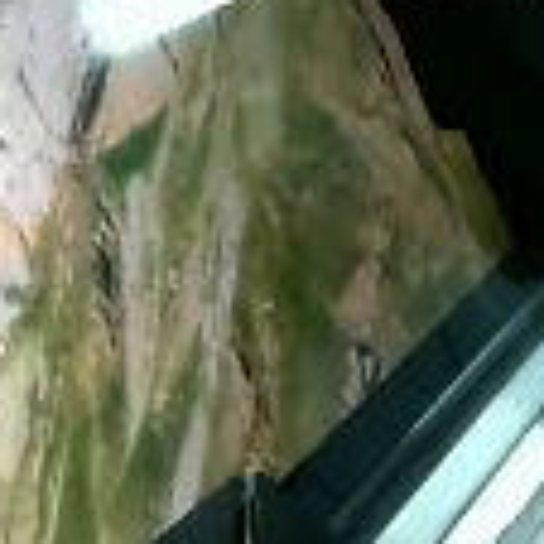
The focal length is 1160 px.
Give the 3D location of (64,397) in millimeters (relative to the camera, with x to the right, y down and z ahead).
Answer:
(-106, 64, 590)

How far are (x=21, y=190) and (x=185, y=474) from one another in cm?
17.9

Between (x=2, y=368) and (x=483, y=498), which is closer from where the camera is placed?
(x=2, y=368)

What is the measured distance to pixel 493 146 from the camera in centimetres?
90.9

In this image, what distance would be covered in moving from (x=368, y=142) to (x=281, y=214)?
0.378ft

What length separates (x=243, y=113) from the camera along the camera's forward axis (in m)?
0.735

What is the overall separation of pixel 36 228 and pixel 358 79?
12.37 inches

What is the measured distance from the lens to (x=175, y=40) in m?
0.706

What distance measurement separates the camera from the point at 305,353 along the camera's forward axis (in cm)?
72.5

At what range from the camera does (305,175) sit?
764mm

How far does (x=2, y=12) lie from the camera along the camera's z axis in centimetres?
61.7

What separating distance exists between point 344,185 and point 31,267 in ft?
0.883

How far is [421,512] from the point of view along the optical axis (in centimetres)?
76.6

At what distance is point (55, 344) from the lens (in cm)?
59.2

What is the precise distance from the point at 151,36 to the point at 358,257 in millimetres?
205

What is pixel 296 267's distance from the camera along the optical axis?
2.420ft

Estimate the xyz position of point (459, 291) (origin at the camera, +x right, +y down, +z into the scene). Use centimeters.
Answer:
(13.8, 1.4, 85.8)

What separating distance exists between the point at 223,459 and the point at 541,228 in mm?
387

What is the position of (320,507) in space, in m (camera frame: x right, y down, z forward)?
(0.030, 0.144, 0.701)

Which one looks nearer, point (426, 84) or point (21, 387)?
point (21, 387)
